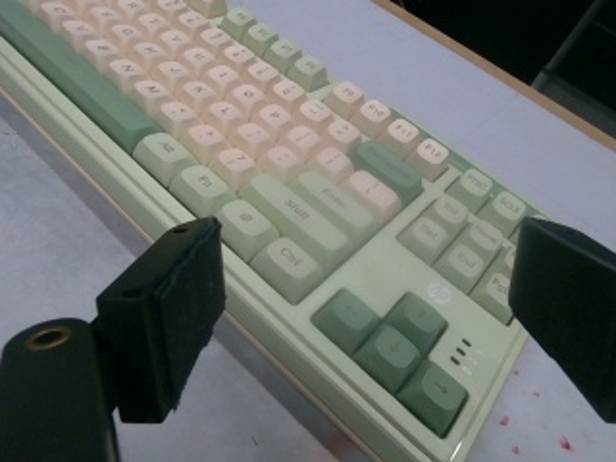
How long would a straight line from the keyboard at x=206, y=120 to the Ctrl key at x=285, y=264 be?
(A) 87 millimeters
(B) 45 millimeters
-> (A)
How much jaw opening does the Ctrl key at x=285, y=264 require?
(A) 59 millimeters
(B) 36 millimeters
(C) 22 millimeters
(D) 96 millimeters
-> (C)
